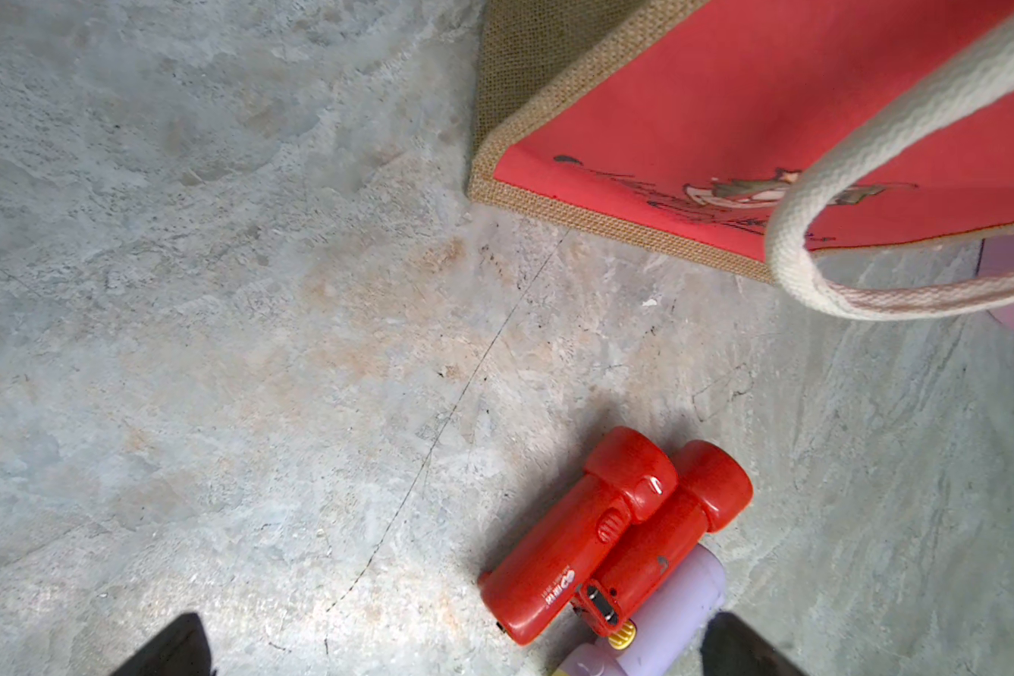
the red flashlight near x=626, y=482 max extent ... 11.8cm.
